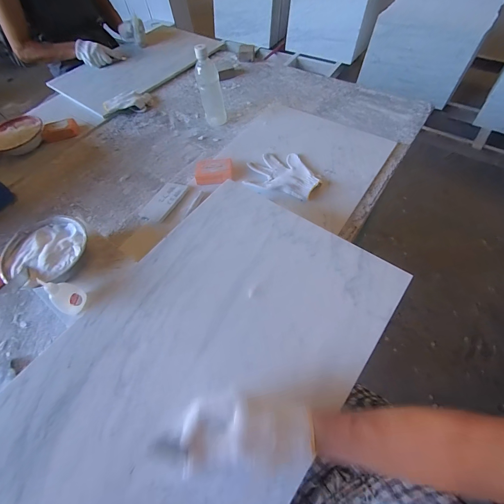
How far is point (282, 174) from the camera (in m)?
0.677
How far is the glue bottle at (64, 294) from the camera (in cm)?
43.0
